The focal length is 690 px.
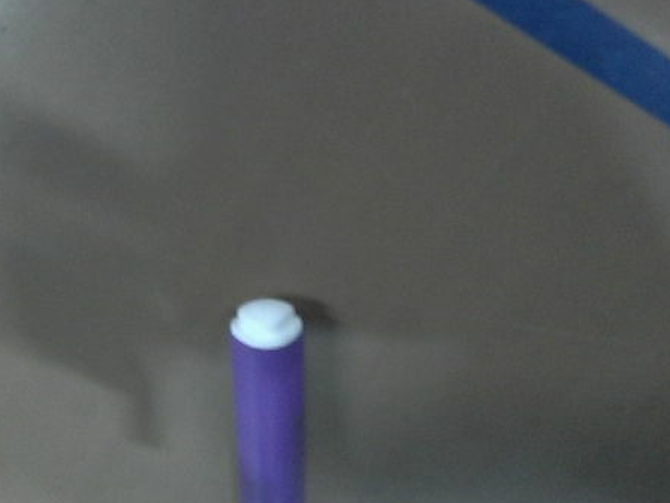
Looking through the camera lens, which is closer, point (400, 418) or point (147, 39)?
point (147, 39)

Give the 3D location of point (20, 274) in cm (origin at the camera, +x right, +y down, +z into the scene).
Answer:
(-7.1, 0.5, 15.4)

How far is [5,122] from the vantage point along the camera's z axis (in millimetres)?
141

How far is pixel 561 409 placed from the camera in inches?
6.37

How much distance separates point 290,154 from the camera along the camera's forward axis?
0.14 meters

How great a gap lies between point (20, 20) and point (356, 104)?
0.224 feet

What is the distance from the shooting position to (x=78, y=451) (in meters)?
0.17

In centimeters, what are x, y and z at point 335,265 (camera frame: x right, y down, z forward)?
(0.0, 0.3, 15.1)

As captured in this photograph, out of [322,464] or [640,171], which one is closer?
[640,171]

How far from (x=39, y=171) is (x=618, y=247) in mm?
123

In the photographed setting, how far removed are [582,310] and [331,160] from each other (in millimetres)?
64

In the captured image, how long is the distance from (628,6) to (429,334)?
7.6cm

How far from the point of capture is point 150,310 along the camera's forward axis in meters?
0.16

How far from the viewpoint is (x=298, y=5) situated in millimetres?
132

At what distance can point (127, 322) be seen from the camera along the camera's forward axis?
6.19 inches

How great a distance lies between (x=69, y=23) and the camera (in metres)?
0.13

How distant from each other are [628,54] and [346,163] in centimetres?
5.7

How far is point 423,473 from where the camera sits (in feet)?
0.56

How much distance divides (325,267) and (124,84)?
56mm

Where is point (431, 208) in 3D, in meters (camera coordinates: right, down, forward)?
(0.020, -0.009, 0.146)

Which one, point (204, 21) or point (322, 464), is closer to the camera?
point (204, 21)
